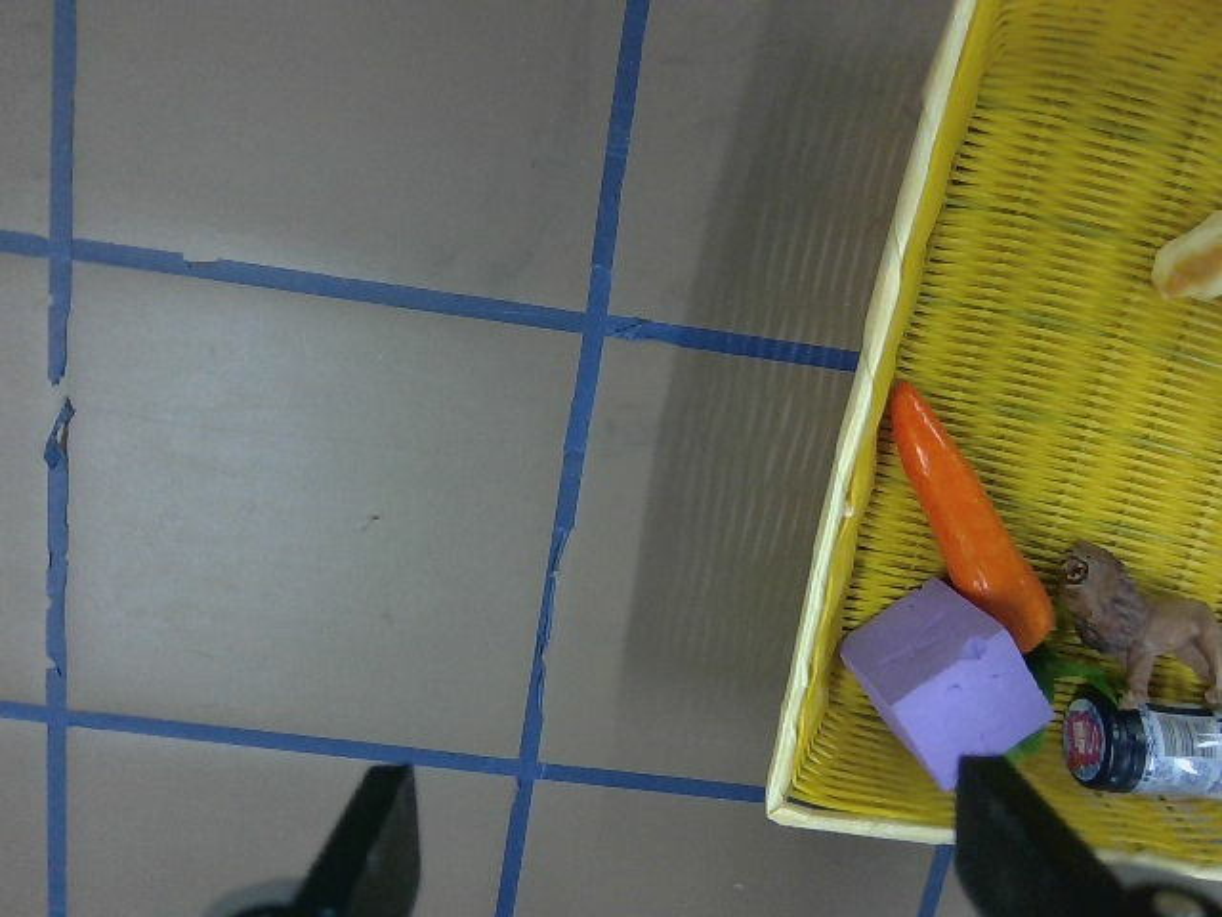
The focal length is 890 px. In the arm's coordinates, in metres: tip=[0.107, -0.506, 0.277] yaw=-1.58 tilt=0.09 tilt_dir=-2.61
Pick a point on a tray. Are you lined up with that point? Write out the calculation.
Tray: at (1011, 285)
Going straight down, the gripper lands at: (617, 479)
Offset right in the picture ≈ 0.184 m
Offset up in the picture ≈ 0.088 m
Picture right, in the arm's axes = (cos(yaw), sin(yaw)) = (cos(-1.58), sin(-1.58)) = (-0.009, -1.000)
Picture up, in the arm's axes = (-sin(yaw), cos(yaw)) = (1.000, -0.009)
Move = offset right · picture right + offset up · picture up = 0.184 · (-0.009, -1.000) + 0.088 · (1.000, -0.009) = (0.086, -0.185) m
New position = tip + move = (0.107, -0.506) + (0.086, -0.185) = (0.193, -0.691) m
Distance to move = √(0.086² + (-0.185)²) = 0.204 m
Lined up (within 0.02 m)? 0.204 ≥ 0.02, so no
